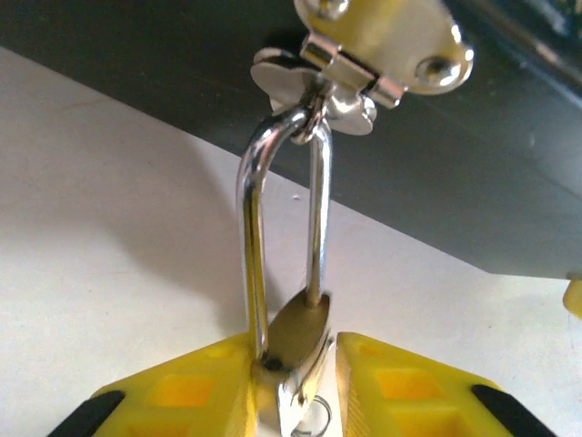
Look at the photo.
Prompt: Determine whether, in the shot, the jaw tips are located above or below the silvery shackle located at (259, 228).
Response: The jaw tips appear below the silvery shackle located at (259, 228) in the shot.

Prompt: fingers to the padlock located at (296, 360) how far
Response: Around 1.3 centimeters, I'd say.

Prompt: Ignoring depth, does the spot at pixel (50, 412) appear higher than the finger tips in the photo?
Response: No.

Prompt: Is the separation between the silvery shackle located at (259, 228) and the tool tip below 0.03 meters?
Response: no

